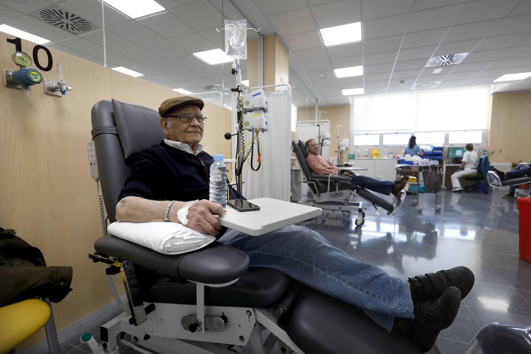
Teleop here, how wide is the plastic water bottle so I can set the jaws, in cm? 6.8 centimetres
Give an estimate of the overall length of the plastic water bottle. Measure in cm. 22.9 centimetres
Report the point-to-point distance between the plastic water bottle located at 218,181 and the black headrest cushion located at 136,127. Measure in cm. 44.5 centimetres
